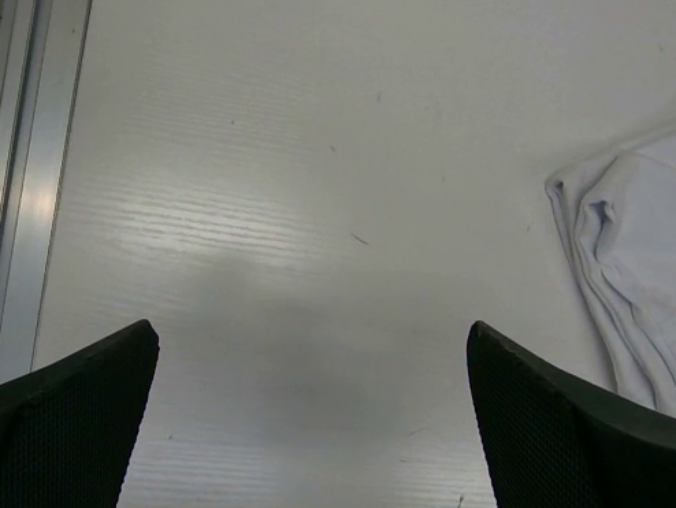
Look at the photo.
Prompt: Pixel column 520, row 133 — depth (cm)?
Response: 35.4

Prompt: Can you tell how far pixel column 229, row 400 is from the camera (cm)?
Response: 31.5

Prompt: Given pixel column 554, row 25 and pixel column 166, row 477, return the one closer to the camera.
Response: pixel column 166, row 477

